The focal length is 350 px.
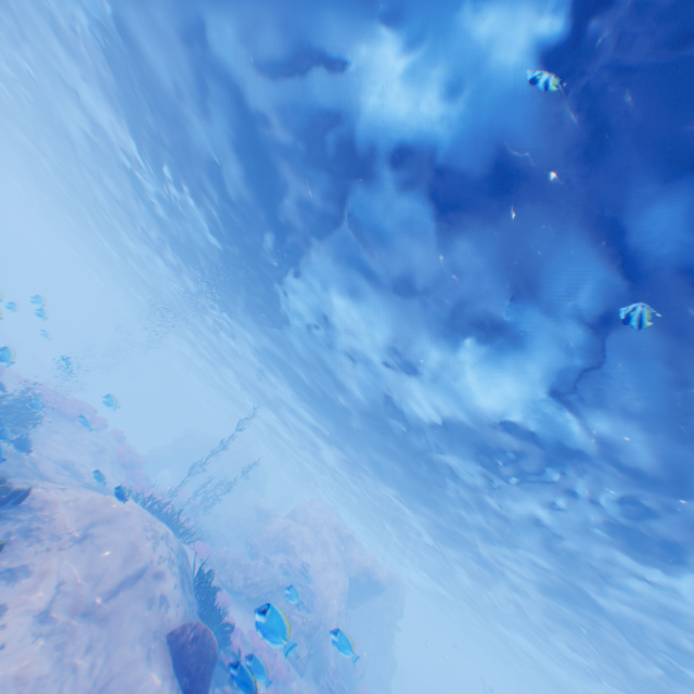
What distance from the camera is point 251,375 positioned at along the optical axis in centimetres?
3131

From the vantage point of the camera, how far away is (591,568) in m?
14.8

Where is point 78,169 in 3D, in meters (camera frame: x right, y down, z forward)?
(-19.37, -12.80, 25.05)

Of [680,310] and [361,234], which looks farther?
[361,234]

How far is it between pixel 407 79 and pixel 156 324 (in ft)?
156

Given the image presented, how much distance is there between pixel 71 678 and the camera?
605cm

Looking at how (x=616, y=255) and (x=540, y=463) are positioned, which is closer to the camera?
(x=616, y=255)

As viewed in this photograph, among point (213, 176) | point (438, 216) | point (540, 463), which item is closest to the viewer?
point (438, 216)

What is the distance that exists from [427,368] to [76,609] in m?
11.5

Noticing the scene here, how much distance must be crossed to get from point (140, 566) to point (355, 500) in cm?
3061

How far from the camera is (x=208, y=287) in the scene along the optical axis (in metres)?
23.3

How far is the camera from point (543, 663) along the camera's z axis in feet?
98.3

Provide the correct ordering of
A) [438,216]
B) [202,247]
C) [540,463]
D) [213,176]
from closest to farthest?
[438,216], [540,463], [213,176], [202,247]

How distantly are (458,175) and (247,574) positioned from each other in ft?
68.0

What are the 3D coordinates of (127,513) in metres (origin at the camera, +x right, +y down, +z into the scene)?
(-6.47, 4.90, 10.22)

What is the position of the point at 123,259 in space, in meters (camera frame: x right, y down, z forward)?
(-22.22, -8.66, 34.44)

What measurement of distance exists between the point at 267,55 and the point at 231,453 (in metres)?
40.3

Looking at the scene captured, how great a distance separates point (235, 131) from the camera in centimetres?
1153

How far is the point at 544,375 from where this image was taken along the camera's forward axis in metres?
9.76

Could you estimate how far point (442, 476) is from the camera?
18.6m

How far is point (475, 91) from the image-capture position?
6.50 metres

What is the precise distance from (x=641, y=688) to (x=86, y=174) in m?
47.5

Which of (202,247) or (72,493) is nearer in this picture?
(72,493)
